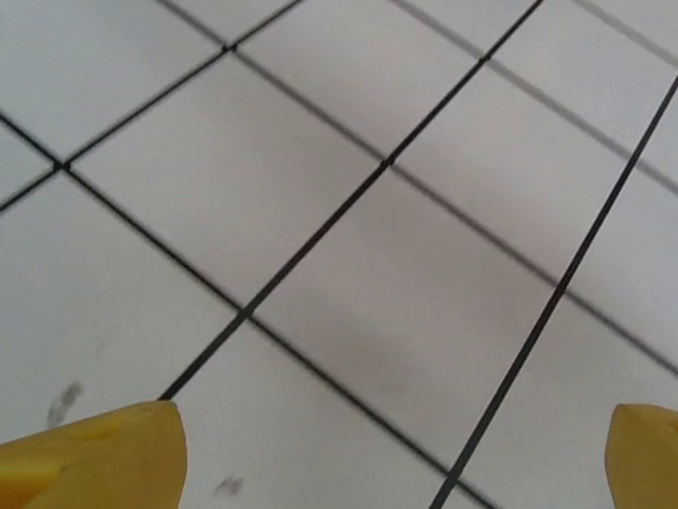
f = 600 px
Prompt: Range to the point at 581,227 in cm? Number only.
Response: 28.8

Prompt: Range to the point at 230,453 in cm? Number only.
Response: 21.7

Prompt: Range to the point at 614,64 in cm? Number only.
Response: 34.9

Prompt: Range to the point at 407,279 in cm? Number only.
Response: 25.9

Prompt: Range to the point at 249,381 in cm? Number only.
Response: 22.9

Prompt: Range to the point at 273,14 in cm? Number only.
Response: 31.7

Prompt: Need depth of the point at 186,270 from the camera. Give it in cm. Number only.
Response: 24.5

